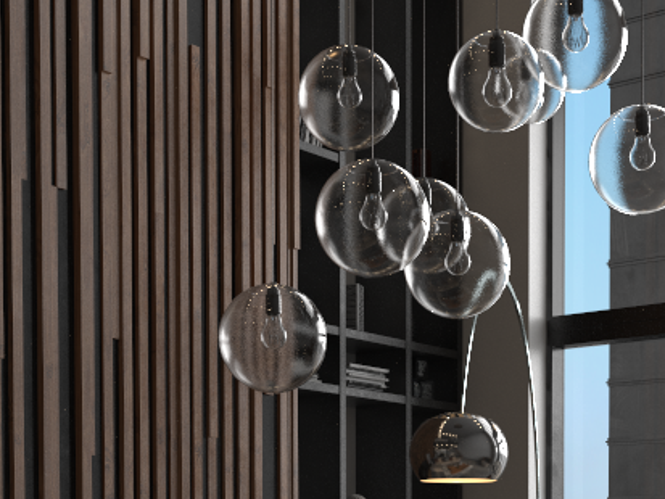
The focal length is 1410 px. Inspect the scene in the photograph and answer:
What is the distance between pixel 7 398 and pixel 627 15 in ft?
13.1

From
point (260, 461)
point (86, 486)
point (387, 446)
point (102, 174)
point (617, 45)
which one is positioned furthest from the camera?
point (387, 446)

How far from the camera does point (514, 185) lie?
24.8 feet

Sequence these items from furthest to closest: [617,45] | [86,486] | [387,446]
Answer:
[387,446], [86,486], [617,45]

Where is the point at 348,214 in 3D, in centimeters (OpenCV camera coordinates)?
(3, -7, 295)

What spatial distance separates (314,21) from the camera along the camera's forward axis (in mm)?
7283

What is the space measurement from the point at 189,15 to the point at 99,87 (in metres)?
0.62

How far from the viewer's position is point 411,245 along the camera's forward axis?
299 cm

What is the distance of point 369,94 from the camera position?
343 centimetres

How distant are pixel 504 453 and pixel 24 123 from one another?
221 centimetres

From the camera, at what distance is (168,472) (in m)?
5.71

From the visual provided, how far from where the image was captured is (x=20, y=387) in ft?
17.1

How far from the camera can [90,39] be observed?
5.77 m

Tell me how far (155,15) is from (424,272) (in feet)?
10.3

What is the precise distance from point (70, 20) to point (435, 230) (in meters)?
2.91

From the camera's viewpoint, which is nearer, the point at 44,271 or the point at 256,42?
the point at 44,271

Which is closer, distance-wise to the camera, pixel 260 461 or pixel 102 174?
pixel 102 174

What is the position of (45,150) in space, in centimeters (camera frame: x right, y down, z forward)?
(-104, -34, 549)

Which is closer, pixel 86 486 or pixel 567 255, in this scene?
pixel 86 486

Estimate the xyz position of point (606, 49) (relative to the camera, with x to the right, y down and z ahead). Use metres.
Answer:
(0.56, -0.40, 3.06)

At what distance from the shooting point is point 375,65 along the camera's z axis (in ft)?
11.4

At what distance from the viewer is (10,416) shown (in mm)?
5182

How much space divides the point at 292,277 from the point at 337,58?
9.92ft
